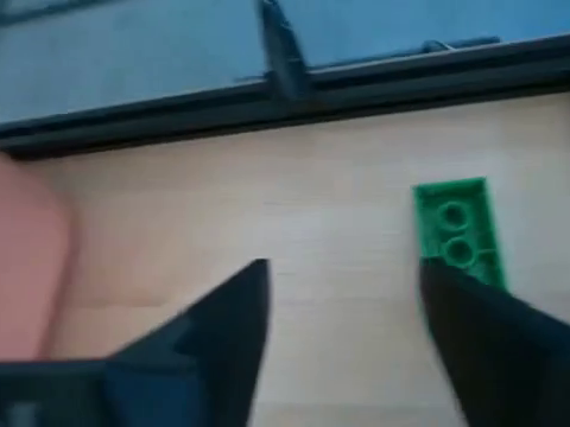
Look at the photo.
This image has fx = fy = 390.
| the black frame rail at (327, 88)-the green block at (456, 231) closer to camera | the green block |
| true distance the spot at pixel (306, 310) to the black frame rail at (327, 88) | 112 millimeters |
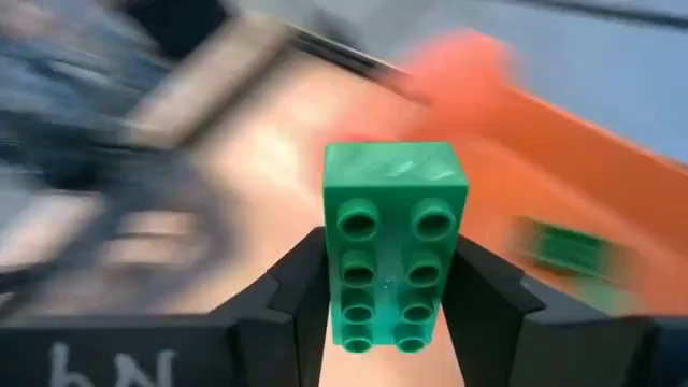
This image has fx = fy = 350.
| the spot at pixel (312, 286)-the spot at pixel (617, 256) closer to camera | the spot at pixel (312, 286) |
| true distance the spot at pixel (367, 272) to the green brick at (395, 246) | 12 millimeters |
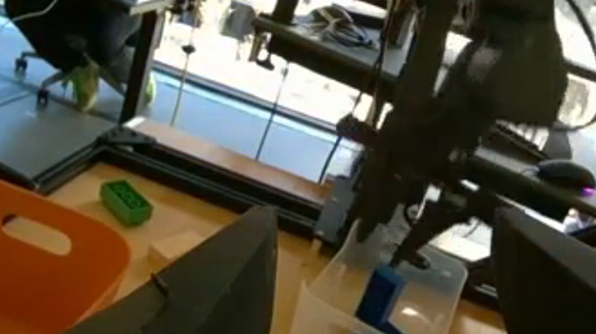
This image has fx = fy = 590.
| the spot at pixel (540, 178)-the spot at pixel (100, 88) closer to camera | the spot at pixel (540, 178) |
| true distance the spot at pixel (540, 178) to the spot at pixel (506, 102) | 796 millimeters |
